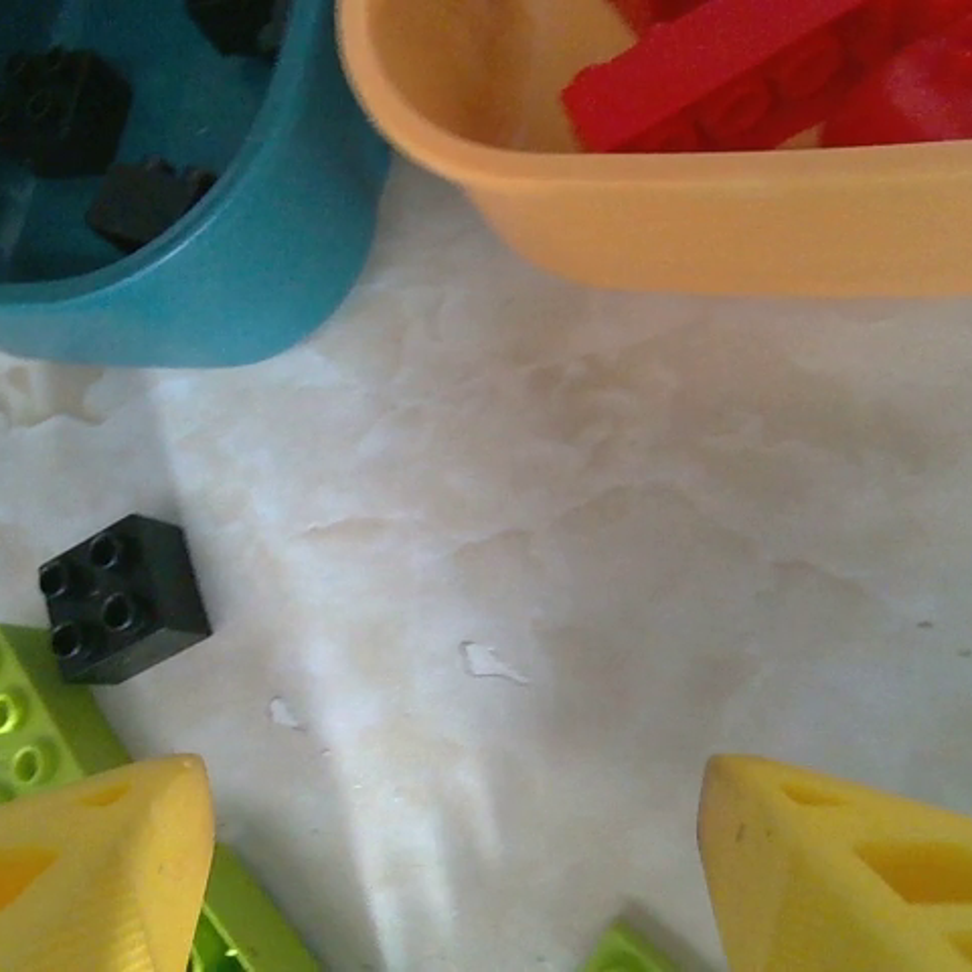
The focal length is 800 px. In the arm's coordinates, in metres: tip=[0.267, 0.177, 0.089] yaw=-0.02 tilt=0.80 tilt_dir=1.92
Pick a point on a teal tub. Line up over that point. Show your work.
Teal tub: at (207, 262)
Going straight down, the gripper lands at: (588, 763)
Gap right in the image ≈ -0.059 m
Gap up in the image ≈ 0.096 m
Image right, in the arm's axes = (cos(yaw), sin(yaw)) = (cos(-0.02), sin(-0.02)) = (1.000, -0.020)
Image up, in the arm's axes = (-sin(yaw), cos(yaw)) = (0.020, 1.000)
Move = gap right × image right + gap up × image up = -0.059 × (1.000, -0.020) + 0.096 × (0.020, 1.000) = (-0.057, 0.097) m
Goal = tip + move = (0.267, 0.177) + (-0.057, 0.097) = (0.210, 0.274) m
Distance to move = √((-0.057)² + 0.097²) = 0.113 m
Lined up before the move (within 0.02 m)? 0.113 ≥ 0.02, so no
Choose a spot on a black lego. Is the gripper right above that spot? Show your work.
Black lego: at (124, 596)
Going straight down, the gripper lands at: (588, 763)
Gap right in the image ≈ -0.103 m
Gap up in the image ≈ 0.037 m
Image right, in the arm's axes = (cos(yaw), sin(yaw)) = (cos(-0.02), sin(-0.02)) = (1.000, -0.020)
Image up, in the arm's axes = (-sin(yaw), cos(yaw)) = (0.020, 1.000)
Move = gap right × image right + gap up × image up = -0.103 × (1.000, -0.020) + 0.037 × (0.020, 1.000) = (-0.102, 0.039) m
Goal = tip + move = (0.267, 0.177) + (-0.102, 0.039) = (0.165, 0.216) m
Distance to move = √((-0.102)² + 0.039²) = 0.109 m
Lined up (within 0.02 m)? 0.109 ≥ 0.02, so no
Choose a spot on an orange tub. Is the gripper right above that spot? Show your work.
Orange tub: at (774, 203)
Going straight down, the gripper lands at: (588, 763)
Gap right in the image ≈ 0.044 m
Gap up in the image ≈ 0.084 m
Image right, in the arm's axes = (cos(yaw), sin(yaw)) = (cos(-0.02), sin(-0.02)) = (1.000, -0.020)
Image up, in the arm's axes = (-sin(yaw), cos(yaw)) = (0.020, 1.000)
Move = gap right × image right + gap up × image up = 0.044 × (1.000, -0.020) + 0.084 × (0.020, 1.000) = (0.046, 0.083) m
Goal = tip + move = (0.267, 0.177) + (0.046, 0.083) = (0.313, 0.260) m
Distance to move = √(0.046² + 0.083²) = 0.095 m
Lined up (within 0.02 m)? 0.095 ≥ 0.02, so no
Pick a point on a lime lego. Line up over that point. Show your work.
Lime lego: at (5, 709)
Going straight down, the gripper lands at: (588, 763)
Gap right in the image ≈ -0.138 m
Gap up in the image ≈ 0.011 m
Image right, in the arm's axes = (cos(yaw), sin(yaw)) = (cos(-0.02), sin(-0.02)) = (1.000, -0.020)
Image up, in the arm's axes = (-sin(yaw), cos(yaw)) = (0.020, 1.000)
Move = gap right × image right + gap up × image up = -0.138 × (1.000, -0.020) + 0.011 × (0.020, 1.000) = (-0.138, 0.014) m
Goal = tip + move = (0.267, 0.177) + (-0.138, 0.014) = (0.129, 0.191) m
Distance to move = √((-0.138)² + 0.014²) = 0.139 m
Lined up before the move (within 0.02 m)? 0.139 ≥ 0.02, so no
